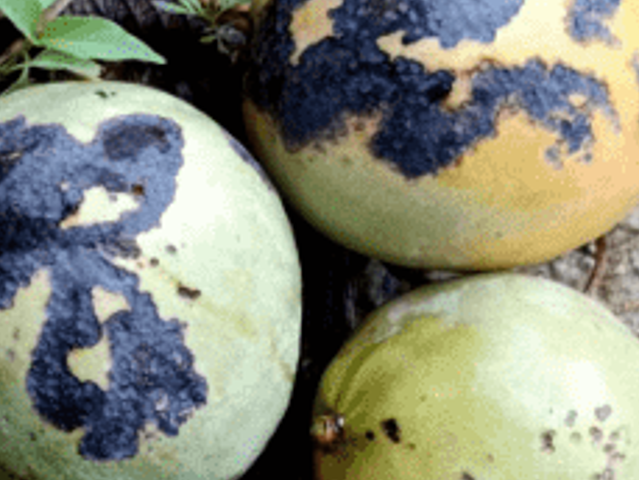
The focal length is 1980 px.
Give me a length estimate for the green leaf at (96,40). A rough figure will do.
Approx. 2 centimeters.

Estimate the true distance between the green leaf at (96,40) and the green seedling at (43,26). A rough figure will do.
Approx. 1 centimeter.

